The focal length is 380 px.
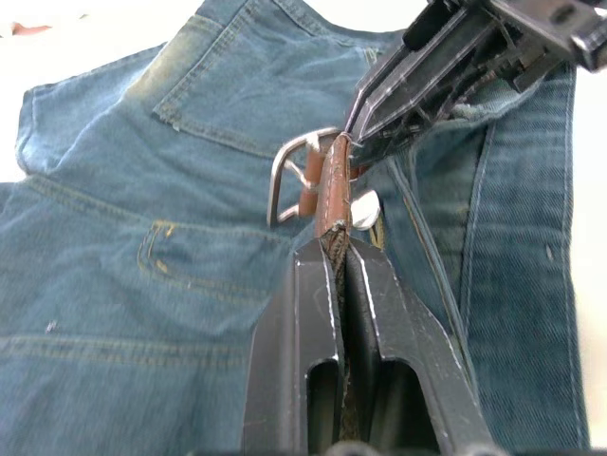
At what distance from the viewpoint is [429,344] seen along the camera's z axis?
6.3 centimetres

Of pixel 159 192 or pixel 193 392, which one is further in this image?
pixel 159 192

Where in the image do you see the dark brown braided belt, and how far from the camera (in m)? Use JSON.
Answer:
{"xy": [334, 191], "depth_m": 0.098}

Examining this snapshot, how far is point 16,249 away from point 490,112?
0.324 metres

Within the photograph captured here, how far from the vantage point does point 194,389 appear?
19.5cm

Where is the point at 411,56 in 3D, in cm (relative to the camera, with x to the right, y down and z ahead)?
(4.0, -6.4, 14.0)

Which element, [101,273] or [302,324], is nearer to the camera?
[302,324]

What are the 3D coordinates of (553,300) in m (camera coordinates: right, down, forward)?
(0.127, 0.037, 0.189)

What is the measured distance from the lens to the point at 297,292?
6.9 centimetres

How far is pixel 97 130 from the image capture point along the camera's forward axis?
27.5cm

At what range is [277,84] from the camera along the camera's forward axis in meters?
0.313

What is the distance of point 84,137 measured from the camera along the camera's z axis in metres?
0.272

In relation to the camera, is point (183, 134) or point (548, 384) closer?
point (548, 384)

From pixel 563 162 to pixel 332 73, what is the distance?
181mm

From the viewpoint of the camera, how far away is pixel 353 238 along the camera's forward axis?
0.296 ft

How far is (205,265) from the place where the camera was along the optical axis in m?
0.224

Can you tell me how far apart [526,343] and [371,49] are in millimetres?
249

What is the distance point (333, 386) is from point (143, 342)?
0.171 metres
